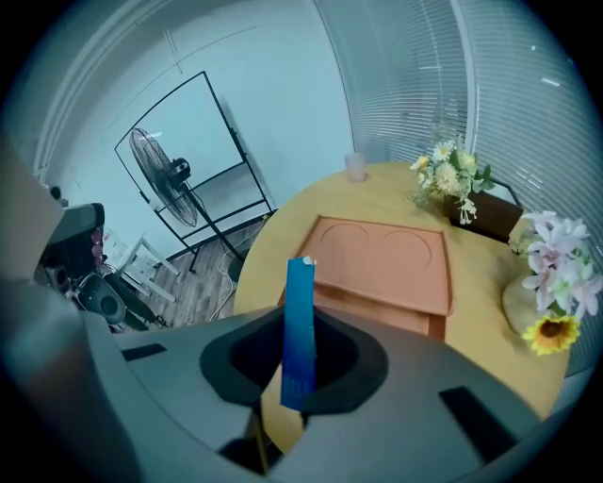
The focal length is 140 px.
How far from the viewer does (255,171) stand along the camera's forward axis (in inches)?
63.97

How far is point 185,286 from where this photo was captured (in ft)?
5.073

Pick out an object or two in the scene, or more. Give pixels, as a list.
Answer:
- clear cup [356, 168]
- small blue package [300, 322]

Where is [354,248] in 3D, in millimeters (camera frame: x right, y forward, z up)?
(94, 241, -18)

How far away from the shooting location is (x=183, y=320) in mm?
1182

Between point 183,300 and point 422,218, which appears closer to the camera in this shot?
point 422,218

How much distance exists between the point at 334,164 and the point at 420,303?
189.0cm

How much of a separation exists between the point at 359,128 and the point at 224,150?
131.4cm

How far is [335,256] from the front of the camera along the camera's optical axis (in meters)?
0.243

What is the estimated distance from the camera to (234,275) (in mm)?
1404

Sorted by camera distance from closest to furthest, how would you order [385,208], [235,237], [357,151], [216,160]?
[385,208]
[216,160]
[357,151]
[235,237]

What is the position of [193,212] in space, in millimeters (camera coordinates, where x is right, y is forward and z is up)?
(-1307, 1485, 313)

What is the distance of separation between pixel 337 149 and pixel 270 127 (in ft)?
2.724

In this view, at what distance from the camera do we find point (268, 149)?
4.876 feet

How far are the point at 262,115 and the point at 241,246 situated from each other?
62.46 inches

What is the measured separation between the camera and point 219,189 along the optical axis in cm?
164.5

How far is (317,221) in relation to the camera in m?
0.306

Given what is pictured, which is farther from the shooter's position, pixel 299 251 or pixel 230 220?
pixel 230 220
